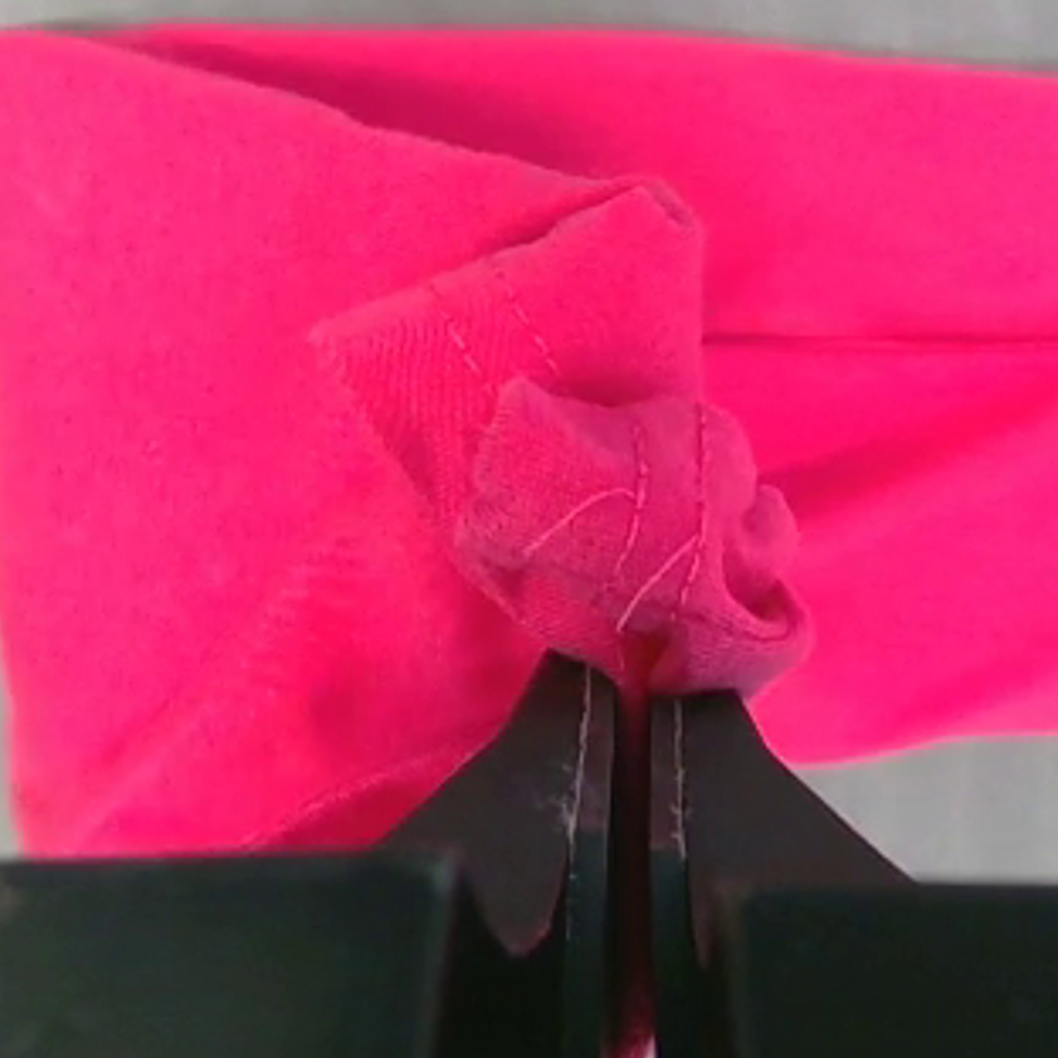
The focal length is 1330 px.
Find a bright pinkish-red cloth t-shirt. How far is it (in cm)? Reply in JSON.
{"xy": [907, 401], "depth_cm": 25.9}
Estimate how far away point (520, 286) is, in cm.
14.1
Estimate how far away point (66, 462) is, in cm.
19.9
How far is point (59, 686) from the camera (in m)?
0.203
